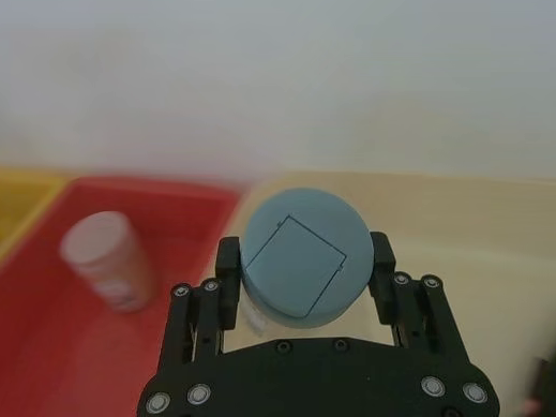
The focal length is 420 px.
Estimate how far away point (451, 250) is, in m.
0.361
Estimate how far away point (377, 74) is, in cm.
27.6
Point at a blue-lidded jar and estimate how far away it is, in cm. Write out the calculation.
Location: (303, 270)
Edges: (257, 303), (352, 208)
Apparent size = √((352 - 257)² + (303 - 208)²) = 134 px
Physical size ≈ 5.0 cm
Depth = focal length · physical size / apparent size = 420 · 5.0 / 134 = 15.7 cm
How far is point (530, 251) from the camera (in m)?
0.341
